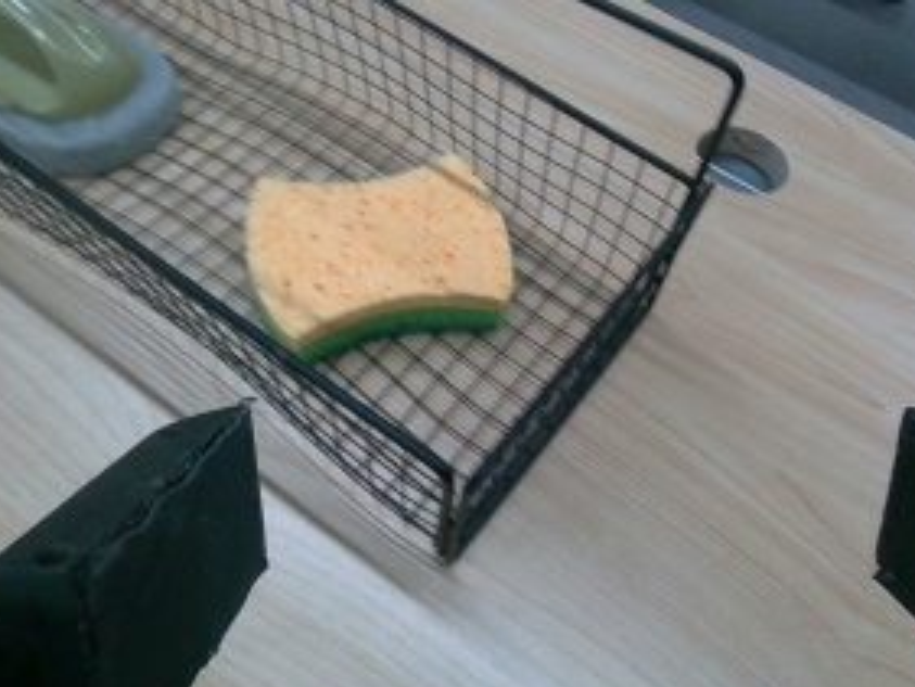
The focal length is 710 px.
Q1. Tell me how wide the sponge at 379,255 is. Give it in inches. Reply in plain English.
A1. In reality, the sponge at 379,255 is 2.5 inches wide.

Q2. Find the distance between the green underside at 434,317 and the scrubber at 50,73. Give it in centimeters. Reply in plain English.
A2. Going straight from the green underside at 434,317 to the scrubber at 50,73 covers 19.1 centimeters.

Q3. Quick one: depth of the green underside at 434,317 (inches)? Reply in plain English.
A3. In this image, the depth of the green underside at 434,317 is roughly 10.9 inches.

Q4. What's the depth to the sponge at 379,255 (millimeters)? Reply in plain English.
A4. Measured from the camera, the sponge at 379,255 is 271 millimeters away.

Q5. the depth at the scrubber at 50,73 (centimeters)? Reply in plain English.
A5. The range from the camera to the scrubber at 50,73 is 29.0 centimeters.

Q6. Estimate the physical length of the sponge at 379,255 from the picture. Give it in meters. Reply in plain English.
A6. Measured along its longest side, the sponge at 379,255 is about 0.097 meters.

